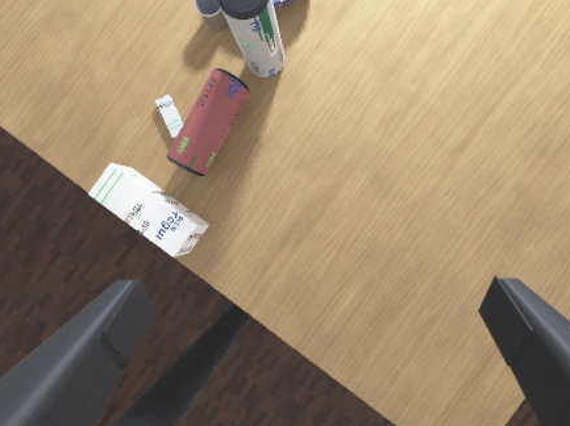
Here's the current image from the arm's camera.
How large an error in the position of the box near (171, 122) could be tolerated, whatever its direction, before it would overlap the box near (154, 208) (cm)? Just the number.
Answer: 7
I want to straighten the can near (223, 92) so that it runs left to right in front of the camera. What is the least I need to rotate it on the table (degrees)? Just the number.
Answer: 62
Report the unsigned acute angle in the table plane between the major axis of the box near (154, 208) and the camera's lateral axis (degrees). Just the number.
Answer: 36
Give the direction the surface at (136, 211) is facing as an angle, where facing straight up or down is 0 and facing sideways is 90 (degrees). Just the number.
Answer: 0
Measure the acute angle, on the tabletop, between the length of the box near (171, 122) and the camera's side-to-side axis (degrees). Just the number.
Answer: 64
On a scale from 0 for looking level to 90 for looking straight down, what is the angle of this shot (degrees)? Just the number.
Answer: 83
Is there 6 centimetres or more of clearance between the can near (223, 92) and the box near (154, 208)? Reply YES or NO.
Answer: NO
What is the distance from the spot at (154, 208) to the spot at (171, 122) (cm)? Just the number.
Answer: 12
